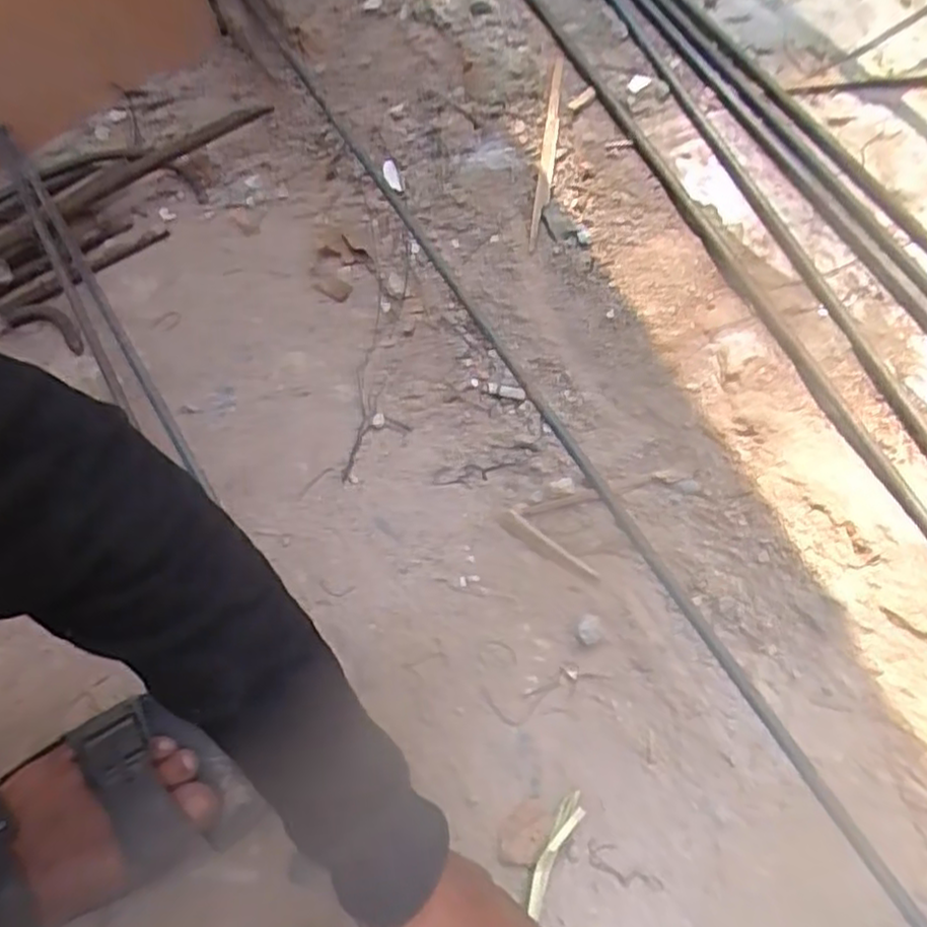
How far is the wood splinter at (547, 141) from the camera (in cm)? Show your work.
Edge pixels: (562, 56), (534, 250)
True span ≈ 15.6 cm
Apparent span = sqrt((562 - 534)^2 + (250 - 56)^2) = 196 px
Focal length ≈ 740 px
Depth = focal length * true span / apparent span = 740 * 15.6 / 196 = 58.9 cm
